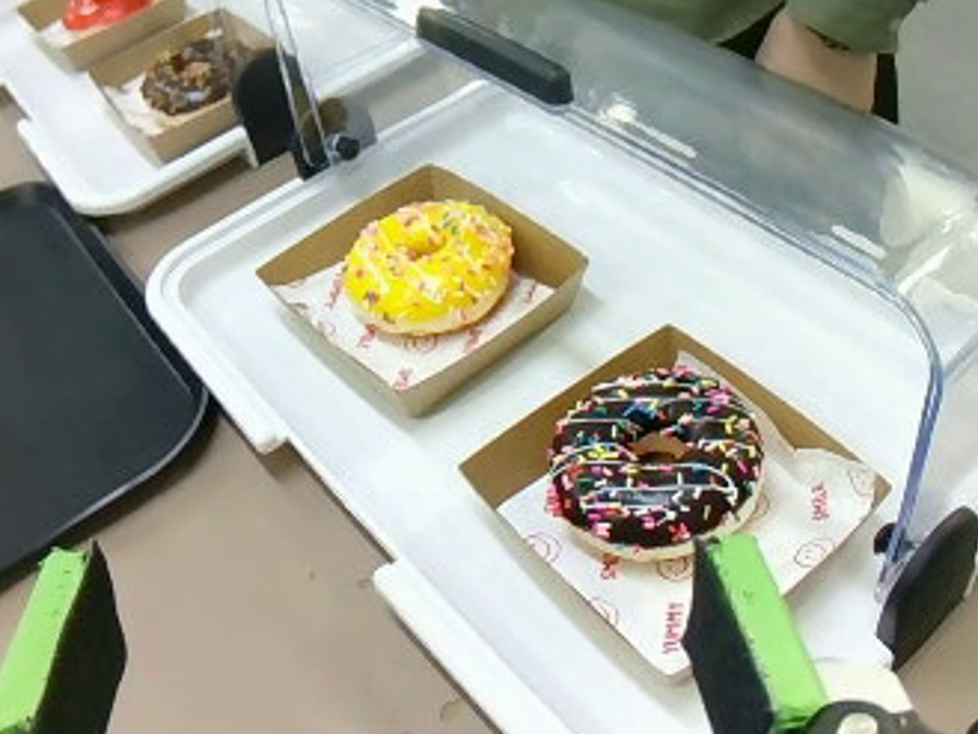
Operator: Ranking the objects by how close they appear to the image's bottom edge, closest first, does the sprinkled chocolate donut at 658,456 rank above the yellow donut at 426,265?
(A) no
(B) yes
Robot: B
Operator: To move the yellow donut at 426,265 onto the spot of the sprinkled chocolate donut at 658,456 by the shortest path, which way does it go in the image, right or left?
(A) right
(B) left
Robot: A
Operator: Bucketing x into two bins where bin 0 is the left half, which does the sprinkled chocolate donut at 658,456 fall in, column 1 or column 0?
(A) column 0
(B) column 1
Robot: B
